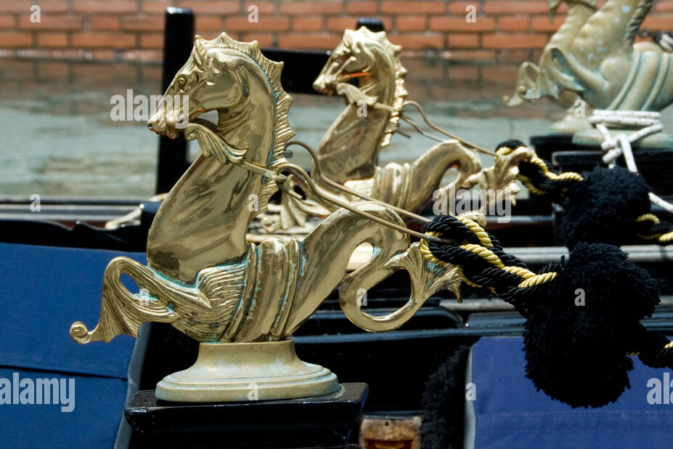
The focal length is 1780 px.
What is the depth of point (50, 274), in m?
1.682
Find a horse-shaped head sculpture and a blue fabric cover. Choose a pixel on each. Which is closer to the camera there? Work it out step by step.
Horse-shaped head sculpture: at (220, 249), depth ≈ 134.7 cm
Blue fabric cover: at (616, 420), depth ≈ 156.0 cm
Compare the depths: 134.7 < 156.0
Closer: horse-shaped head sculpture
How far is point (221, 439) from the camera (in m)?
1.306
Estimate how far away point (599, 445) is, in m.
1.538
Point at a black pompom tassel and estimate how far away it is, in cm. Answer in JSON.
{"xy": [587, 325], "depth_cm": 133.6}
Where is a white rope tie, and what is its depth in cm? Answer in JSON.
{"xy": [626, 152], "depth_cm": 206.2}
